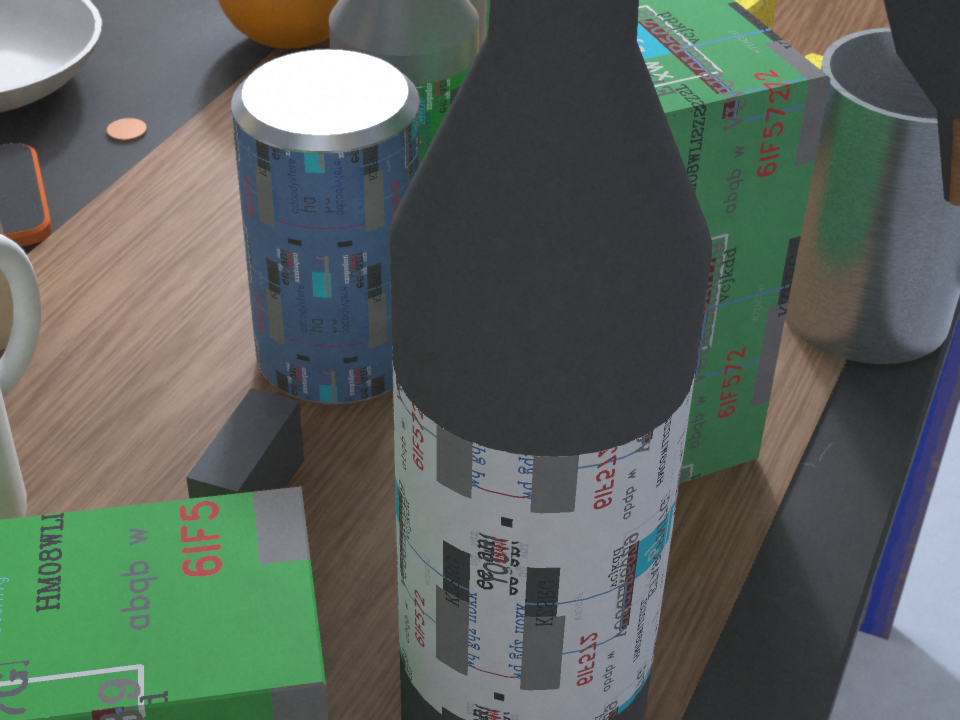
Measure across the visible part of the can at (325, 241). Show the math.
Real size ≈ 13.3 cm
Edges: (325, 50), (325, 404)
Size in the image = 404 − 50 = 354 px
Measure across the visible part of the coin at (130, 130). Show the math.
Real size ≈ 1.9 cm
Edges: (107, 130), (146, 130)
Size in the image = 146 − 107 = 39 px
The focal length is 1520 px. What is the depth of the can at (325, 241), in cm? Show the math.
Depth = focal length × real size / size in the image = 1520 × 13.3 / 354 = 57.1 cm
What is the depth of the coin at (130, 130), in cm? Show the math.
Depth = focal length × real size / size in the image = 1520 × 1.9 / 39 = 74.1 cm
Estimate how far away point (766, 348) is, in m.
0.532
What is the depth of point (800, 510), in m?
0.552
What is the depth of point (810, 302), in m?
0.613
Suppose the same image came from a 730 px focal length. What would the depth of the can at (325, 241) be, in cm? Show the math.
Depth = focal length × real size / size in the image = 730 × 13.3 / 354 = 27.4 cm
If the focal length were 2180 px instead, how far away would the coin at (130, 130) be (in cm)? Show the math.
Depth = focal length × real size / size in the image = 2180 × 1.9 / 39 = 106.2 cm
